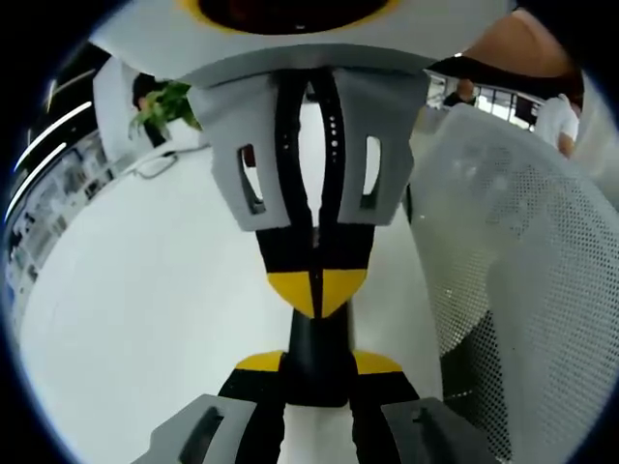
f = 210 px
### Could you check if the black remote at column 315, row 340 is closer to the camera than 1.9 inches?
nope

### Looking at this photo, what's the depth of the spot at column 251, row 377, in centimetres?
7.3 centimetres

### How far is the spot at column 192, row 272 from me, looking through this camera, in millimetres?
177 millimetres

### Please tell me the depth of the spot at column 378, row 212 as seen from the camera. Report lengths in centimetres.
7.9 centimetres

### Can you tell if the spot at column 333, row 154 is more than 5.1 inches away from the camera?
nope

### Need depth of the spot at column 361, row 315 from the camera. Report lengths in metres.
0.144 metres

